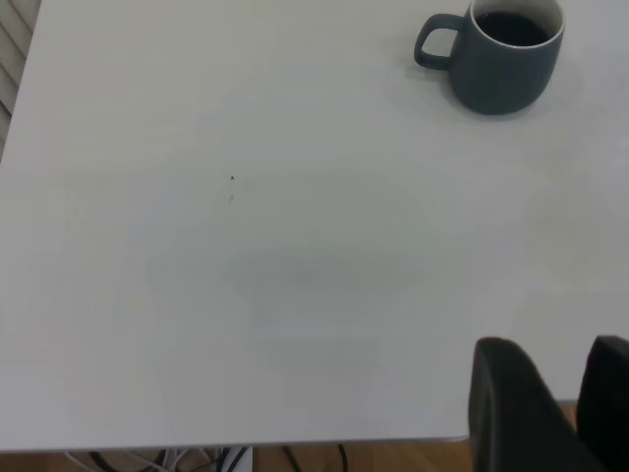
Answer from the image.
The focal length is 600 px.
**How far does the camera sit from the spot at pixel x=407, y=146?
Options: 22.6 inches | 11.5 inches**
22.6 inches

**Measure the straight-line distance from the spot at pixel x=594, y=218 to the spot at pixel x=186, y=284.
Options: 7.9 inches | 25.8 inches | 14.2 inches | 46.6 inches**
14.2 inches

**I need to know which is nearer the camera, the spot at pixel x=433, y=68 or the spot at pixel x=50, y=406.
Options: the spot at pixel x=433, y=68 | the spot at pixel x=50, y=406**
the spot at pixel x=50, y=406

